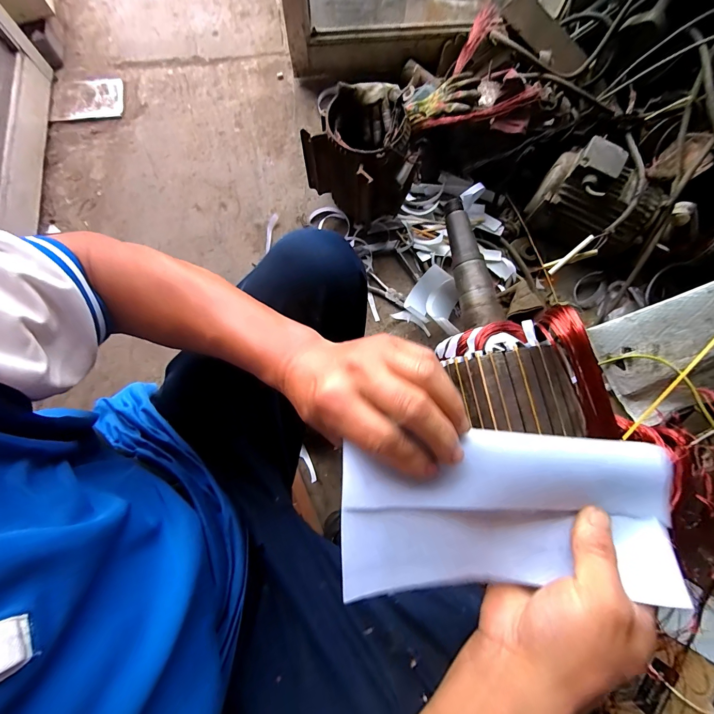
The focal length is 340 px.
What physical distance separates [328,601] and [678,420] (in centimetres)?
83.2

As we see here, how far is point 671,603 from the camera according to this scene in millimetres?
206

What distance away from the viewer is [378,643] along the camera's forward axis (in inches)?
11.96

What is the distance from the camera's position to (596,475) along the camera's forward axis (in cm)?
23.4

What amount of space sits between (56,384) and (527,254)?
94.2cm

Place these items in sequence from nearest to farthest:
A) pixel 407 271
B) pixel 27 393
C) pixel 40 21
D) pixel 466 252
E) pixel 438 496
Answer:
pixel 438 496 → pixel 27 393 → pixel 466 252 → pixel 407 271 → pixel 40 21

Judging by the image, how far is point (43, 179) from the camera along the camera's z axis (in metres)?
0.936

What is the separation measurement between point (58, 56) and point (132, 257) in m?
1.259

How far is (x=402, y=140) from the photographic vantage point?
2.255 feet

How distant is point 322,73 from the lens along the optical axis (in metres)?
0.983

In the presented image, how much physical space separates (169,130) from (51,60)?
1.560 feet

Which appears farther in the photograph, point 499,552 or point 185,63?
point 185,63

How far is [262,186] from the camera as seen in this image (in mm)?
930

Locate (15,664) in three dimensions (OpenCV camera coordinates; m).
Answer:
(-0.161, 0.145, 0.159)

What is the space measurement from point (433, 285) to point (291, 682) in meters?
0.714

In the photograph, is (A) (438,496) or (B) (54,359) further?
(B) (54,359)

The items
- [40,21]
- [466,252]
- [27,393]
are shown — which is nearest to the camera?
[27,393]

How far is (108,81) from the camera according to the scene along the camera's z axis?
0.987 m

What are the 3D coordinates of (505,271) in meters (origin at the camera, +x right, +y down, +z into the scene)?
(0.379, -0.219, 0.862)

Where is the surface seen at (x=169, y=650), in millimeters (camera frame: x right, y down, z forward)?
(-141, 221, 253)

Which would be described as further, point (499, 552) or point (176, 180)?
point (176, 180)

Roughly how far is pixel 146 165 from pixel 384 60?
2.413 feet

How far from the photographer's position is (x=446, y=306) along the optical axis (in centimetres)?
82.6
